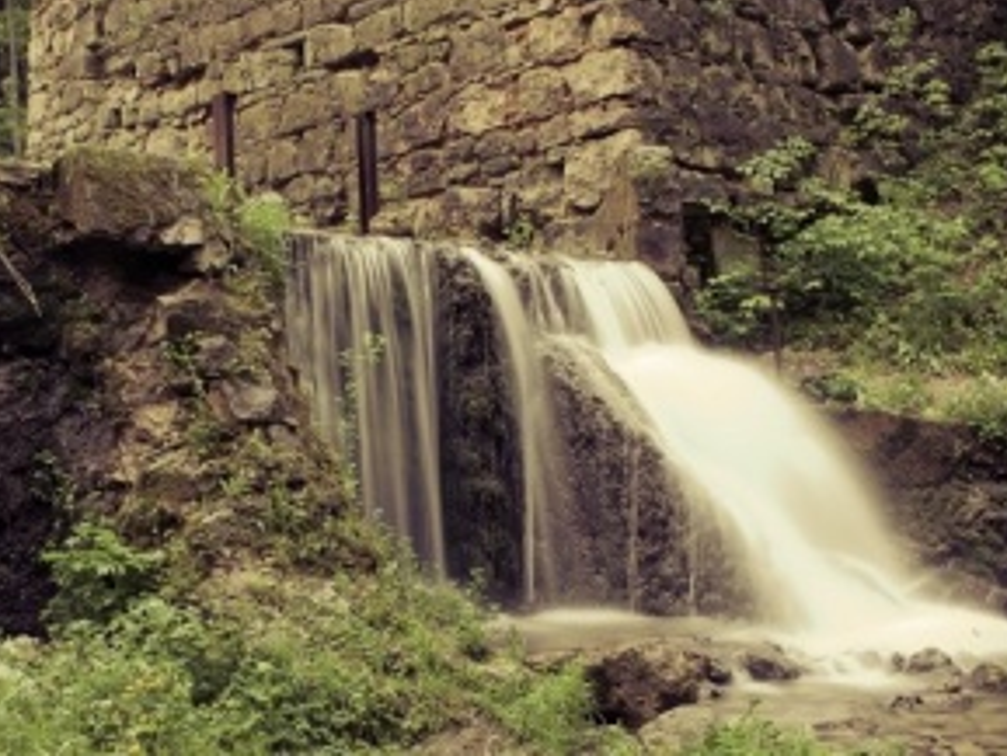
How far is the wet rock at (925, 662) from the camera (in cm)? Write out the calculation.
Edge pixels: (889, 665), (958, 666)
Real size ≈ 34.2 cm
Size in the image = sqrt((958 - 889)^2 + (666 - 665)^2) = 69 px
Focal length ≈ 1510 px
Depth = focal length * real size / size in the image = 1510 * 34.2 / 69 = 748.4 cm
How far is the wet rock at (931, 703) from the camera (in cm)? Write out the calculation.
Edge pixels: (888, 704), (974, 703)
Real size ≈ 38.2 cm
Size in the image = sqrt((974 - 888)^2 + (704 - 703)^2) = 86 px
Depth = focal length * real size / size in the image = 1510 * 38.2 / 86 = 670.7 cm
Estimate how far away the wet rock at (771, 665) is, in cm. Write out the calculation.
Edge pixels: (739, 663), (802, 670)
Real size ≈ 31.2 cm
Size in the image = sqrt((802 - 739)^2 + (670 - 663)^2) = 63 px
Depth = focal length * real size / size in the image = 1510 * 31.2 / 63 = 747.8 cm
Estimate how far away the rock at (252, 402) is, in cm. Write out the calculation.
Edge pixels: (227, 400), (278, 400)
Real size ≈ 24.3 cm
Size in the image = 278 - 227 = 51 px
Depth = focal length * real size / size in the image = 1510 * 24.3 / 51 = 719.5 cm
